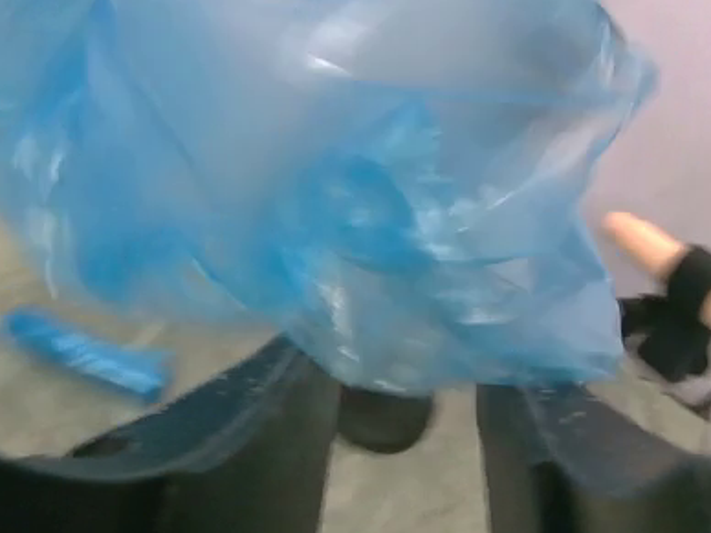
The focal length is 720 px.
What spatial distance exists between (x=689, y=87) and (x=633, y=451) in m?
0.607

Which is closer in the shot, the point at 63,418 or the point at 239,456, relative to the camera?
the point at 239,456

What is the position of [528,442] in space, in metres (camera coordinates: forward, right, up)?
(0.079, 0.019, -0.020)

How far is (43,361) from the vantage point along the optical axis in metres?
0.558

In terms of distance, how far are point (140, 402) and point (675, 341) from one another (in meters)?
0.394

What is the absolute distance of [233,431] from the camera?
0.274 ft

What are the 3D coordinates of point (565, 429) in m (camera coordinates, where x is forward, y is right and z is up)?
(0.081, 0.024, -0.019)

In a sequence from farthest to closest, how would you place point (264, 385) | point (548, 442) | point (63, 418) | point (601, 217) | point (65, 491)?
1. point (601, 217)
2. point (63, 418)
3. point (264, 385)
4. point (548, 442)
5. point (65, 491)

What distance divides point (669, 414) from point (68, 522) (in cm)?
76.3

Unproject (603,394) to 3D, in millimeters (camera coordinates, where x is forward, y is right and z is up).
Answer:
(708, 251, -130)

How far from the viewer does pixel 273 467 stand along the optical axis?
92 mm

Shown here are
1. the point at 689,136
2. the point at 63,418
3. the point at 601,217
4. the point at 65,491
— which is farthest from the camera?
the point at 601,217

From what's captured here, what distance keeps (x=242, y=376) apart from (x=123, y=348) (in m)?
0.484

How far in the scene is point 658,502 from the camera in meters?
0.039

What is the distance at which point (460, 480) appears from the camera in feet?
1.962

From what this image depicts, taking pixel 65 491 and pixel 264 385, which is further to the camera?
pixel 264 385

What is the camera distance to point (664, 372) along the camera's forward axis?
498 millimetres

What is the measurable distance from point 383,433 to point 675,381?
0.760 ft

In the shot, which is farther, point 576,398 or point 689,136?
point 689,136

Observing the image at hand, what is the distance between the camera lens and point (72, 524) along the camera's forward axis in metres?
0.050

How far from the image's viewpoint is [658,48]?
588mm

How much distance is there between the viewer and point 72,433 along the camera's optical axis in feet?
1.744

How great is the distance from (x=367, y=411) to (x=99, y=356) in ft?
0.685
